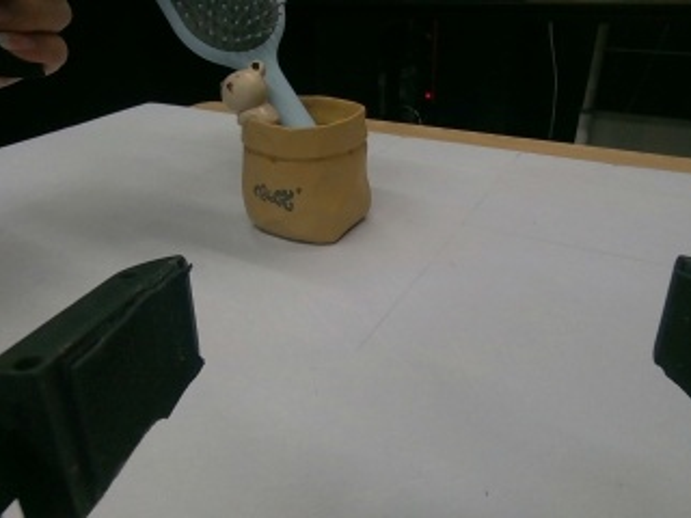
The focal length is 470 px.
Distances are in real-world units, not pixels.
* **range pixel 249,389 to pixel 337,199:** 0.13 metres
* **depth reading for pixel 337,199:** 0.29 metres
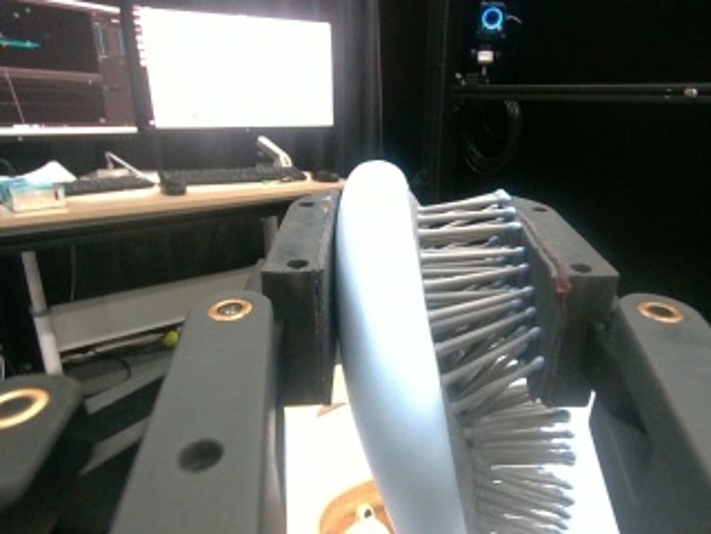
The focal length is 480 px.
* **range pixel 474,408 to pixel 401,332:** 0.02 metres
* **depth reading for pixel 589,130:** 1.21 metres
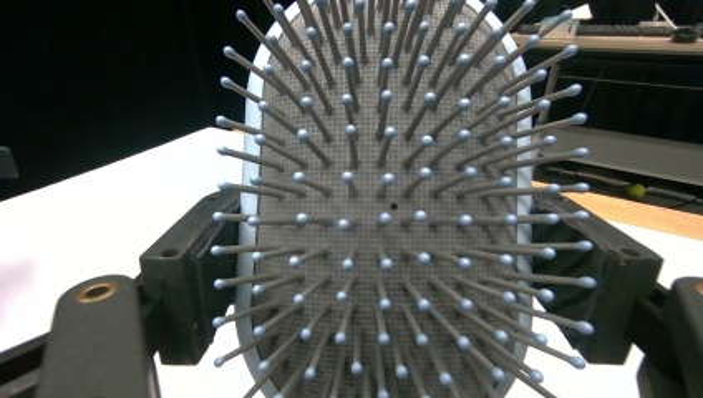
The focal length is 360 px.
* **range pixel 352,62 to pixel 635,133:** 1.73 metres
* **depth reading for pixel 146,50:** 1.06 metres
